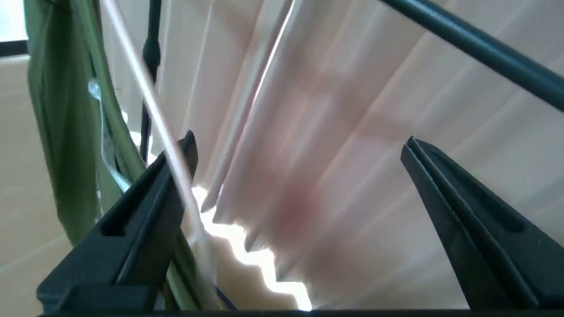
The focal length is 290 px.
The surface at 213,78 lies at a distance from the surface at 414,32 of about 0.53 m.
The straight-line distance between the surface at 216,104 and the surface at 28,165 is 0.82 m.
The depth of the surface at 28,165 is 1.07 m.
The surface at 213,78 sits 0.81 m from the camera.
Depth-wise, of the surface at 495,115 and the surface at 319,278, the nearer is the surface at 495,115.
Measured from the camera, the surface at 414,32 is 0.51 m away.
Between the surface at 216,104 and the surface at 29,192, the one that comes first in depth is the surface at 216,104.
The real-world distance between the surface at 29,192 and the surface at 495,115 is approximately 1.42 m.
